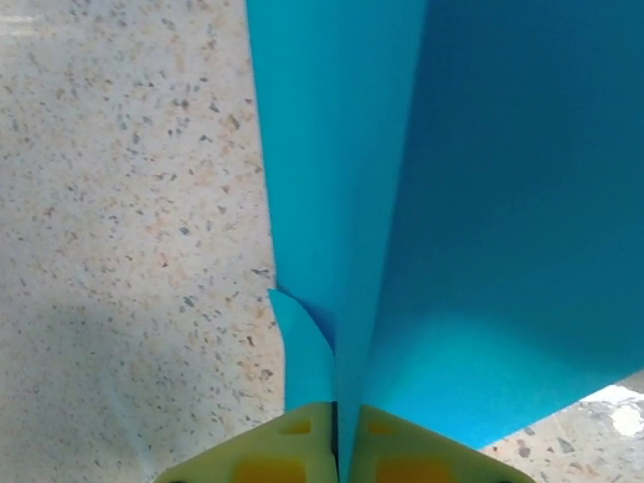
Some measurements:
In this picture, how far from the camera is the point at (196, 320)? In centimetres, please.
around 17.2 cm
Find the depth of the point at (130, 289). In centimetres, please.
around 19.2 cm
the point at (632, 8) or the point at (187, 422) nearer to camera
the point at (632, 8)
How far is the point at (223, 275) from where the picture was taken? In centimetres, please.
around 15.6 cm
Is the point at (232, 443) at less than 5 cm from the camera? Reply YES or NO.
NO
